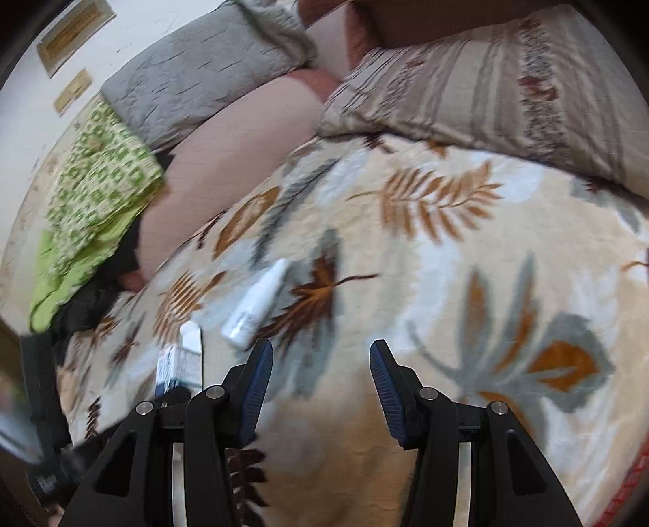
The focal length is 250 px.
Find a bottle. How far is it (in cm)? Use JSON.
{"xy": [239, 330], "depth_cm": 21.1}
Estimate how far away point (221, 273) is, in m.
0.314
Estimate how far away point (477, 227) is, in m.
0.175
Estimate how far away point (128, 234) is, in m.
0.463
